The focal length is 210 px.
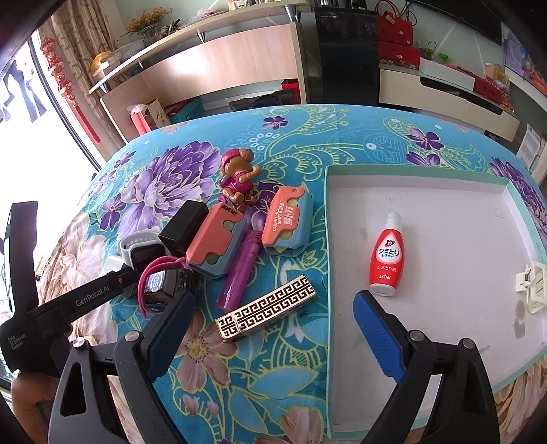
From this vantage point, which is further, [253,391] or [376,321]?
[253,391]

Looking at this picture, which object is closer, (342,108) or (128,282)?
(128,282)

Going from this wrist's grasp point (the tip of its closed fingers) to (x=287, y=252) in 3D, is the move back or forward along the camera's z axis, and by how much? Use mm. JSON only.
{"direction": "forward", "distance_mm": 59}

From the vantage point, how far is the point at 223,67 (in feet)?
3.363

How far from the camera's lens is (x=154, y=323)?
0.074 metres

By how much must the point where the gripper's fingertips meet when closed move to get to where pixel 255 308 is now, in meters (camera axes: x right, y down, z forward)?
(-0.014, 0.019, 0.021)

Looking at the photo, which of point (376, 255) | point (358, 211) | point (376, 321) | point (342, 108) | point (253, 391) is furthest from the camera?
point (342, 108)

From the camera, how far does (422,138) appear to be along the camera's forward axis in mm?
238

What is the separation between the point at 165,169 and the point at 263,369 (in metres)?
0.325

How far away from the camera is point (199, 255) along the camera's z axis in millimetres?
169

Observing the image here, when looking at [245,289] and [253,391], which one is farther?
[245,289]

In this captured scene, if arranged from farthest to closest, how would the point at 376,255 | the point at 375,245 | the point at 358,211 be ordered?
the point at 358,211 > the point at 375,245 > the point at 376,255

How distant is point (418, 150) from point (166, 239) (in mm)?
333

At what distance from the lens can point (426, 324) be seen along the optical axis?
12.2 cm

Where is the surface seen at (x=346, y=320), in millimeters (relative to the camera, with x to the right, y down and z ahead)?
(56, 65, 143)

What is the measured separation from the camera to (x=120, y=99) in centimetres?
91.7

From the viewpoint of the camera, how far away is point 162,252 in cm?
18.9

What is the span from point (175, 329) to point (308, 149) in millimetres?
255

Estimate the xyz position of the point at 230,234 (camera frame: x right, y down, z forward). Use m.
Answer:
(-0.038, 0.000, 0.190)

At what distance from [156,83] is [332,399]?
1862 mm

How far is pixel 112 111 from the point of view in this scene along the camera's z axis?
902 mm

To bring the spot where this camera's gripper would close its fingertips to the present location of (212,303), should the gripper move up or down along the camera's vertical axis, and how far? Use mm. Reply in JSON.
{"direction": "down", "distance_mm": 24}

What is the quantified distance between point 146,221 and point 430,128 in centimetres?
47.0

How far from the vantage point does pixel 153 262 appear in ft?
0.551

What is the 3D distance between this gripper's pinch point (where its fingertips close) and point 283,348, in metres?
0.051

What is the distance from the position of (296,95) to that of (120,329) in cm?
142.7

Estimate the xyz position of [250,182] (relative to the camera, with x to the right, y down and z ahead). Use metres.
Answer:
(-0.024, -0.058, 0.225)
